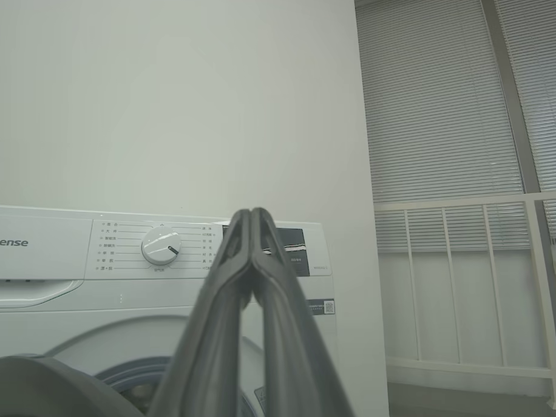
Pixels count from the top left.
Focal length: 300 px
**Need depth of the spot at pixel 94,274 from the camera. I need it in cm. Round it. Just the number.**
40

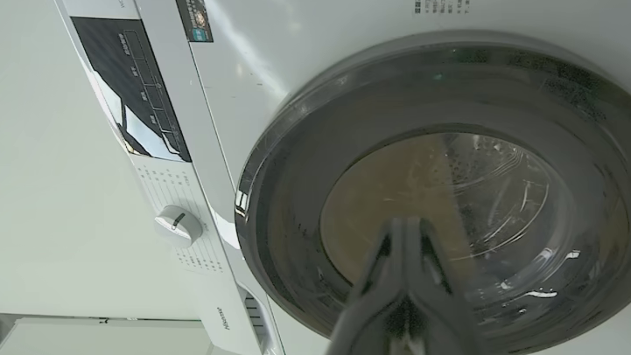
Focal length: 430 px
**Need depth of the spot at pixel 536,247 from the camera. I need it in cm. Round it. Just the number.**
53

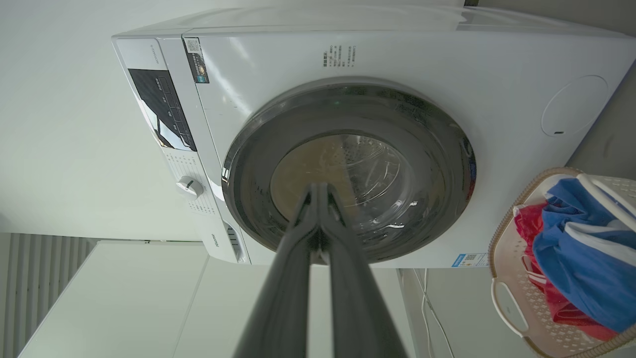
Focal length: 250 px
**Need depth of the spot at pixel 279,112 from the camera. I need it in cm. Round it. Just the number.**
37

